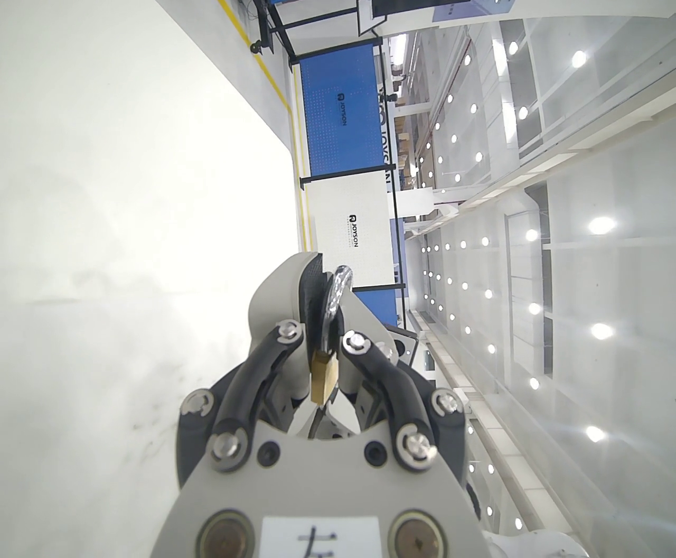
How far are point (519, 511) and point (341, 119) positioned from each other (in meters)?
9.140

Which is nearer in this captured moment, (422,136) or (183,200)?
(183,200)

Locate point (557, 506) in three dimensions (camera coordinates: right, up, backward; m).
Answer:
(5.552, -5.493, -5.359)

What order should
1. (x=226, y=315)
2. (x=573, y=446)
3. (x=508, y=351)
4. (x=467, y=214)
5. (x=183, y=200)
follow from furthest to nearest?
(x=467, y=214) → (x=508, y=351) → (x=573, y=446) → (x=226, y=315) → (x=183, y=200)

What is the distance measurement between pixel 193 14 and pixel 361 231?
2.386 m

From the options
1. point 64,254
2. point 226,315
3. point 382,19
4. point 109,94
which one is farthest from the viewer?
point 382,19

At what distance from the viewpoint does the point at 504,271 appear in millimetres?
7026

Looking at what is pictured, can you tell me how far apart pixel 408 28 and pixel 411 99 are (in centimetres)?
667.2

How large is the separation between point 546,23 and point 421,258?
6.504 m

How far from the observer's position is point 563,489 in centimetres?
532.7

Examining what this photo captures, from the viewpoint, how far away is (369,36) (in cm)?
274.9

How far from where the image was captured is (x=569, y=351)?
5534mm

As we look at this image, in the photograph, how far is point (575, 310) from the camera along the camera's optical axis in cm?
545.9

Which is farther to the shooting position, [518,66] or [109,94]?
[518,66]

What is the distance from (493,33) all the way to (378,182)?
6.859 m

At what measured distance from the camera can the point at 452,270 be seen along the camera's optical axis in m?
8.899

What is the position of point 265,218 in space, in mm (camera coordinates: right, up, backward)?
(-116, 114, -469)

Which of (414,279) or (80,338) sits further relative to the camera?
(414,279)

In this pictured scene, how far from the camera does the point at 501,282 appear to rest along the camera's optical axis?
7.079 meters

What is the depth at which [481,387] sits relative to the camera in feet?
24.733

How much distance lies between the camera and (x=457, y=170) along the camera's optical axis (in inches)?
313.83

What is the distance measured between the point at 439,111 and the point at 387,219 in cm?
769.7

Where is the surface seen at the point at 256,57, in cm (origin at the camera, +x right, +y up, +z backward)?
(-60.4, 187.7, -203.9)
